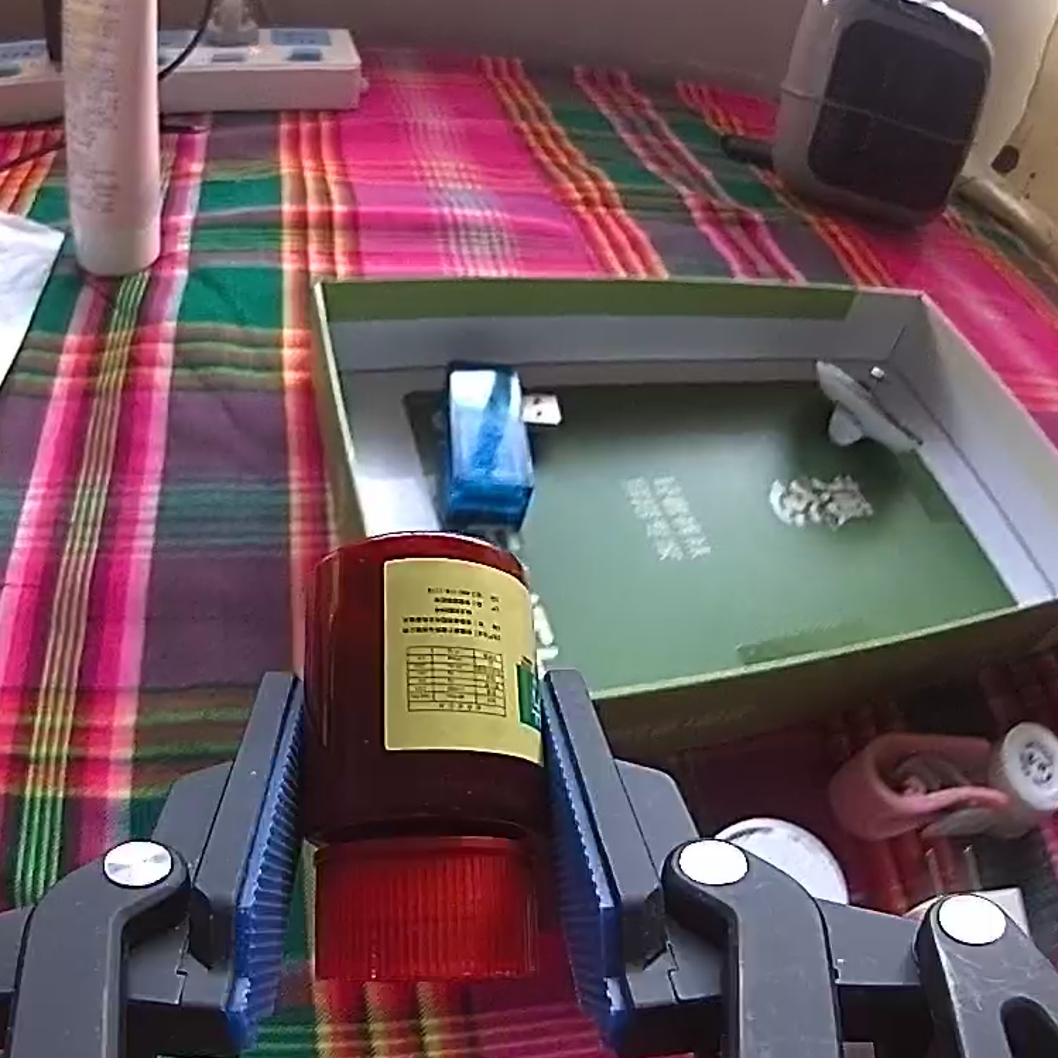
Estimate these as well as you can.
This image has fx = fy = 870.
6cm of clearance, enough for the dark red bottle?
Yes

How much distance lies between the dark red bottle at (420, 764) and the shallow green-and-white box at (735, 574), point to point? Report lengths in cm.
They're about 16.6cm apart.

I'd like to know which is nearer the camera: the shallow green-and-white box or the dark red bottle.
The dark red bottle, I think.

